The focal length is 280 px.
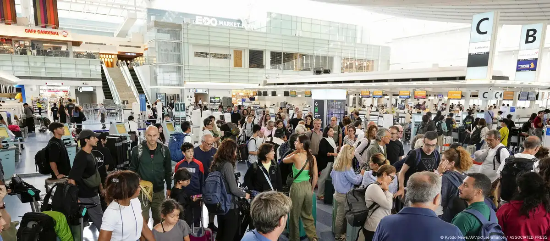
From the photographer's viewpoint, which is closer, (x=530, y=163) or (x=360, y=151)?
(x=530, y=163)

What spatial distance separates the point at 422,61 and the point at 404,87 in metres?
32.5

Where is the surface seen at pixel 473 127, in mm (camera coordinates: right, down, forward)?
(7184, 265, 10047)

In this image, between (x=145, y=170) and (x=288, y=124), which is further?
(x=288, y=124)

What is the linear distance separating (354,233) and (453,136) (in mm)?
9875

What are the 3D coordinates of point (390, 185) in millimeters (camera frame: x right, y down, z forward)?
(1429, 807, 3445)

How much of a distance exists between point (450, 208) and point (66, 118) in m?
18.2

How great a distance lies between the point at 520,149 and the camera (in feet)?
30.9

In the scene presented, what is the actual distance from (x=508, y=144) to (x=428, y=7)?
11446mm

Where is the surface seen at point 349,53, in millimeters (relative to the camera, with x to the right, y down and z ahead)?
(10589, -9638, 39750)

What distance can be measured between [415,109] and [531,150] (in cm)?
1996

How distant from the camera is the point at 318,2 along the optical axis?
46125 mm

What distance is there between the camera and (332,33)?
4181 centimetres

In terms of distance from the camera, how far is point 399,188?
380cm

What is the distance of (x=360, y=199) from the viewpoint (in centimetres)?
304

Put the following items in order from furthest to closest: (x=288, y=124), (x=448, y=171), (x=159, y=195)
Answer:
(x=288, y=124)
(x=159, y=195)
(x=448, y=171)

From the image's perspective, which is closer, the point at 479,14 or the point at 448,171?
the point at 448,171

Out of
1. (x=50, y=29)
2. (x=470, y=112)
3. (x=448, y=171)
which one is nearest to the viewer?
(x=448, y=171)

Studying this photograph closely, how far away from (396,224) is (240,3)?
1933 inches

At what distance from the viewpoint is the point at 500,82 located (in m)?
12.6

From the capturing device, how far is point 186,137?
19.2 ft

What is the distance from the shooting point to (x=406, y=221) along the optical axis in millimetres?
1786

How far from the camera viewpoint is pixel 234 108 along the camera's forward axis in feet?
40.6
